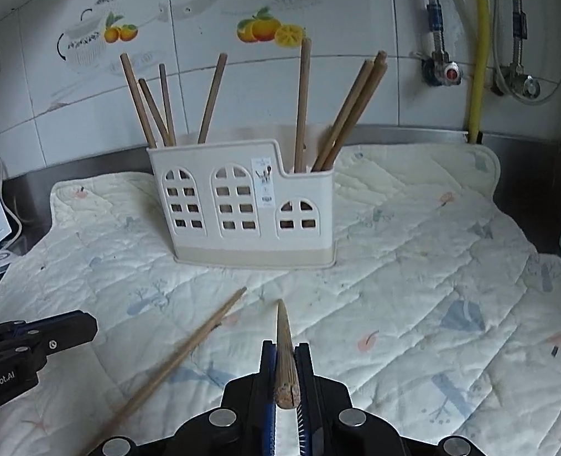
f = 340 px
I'd like the distance from the camera to pixel (6, 264). (Unit: millimeters)
=> 429
Of pixel (26, 315) and pixel (20, 113), which sits deeper in the scene?
=> pixel (20, 113)
Give me the range from the camera to pixel (378, 182). (Unit: millimeters)
=> 492
Which object has the greater depth, pixel (263, 447) or pixel (24, 333)?
=> pixel (24, 333)
camera to pixel (40, 57) distance pls
(Unit: millimeters)
=> 465
I'm wondering how far pixel (40, 57) is from pixel (26, 315). (Unit: millimeters)
=> 477
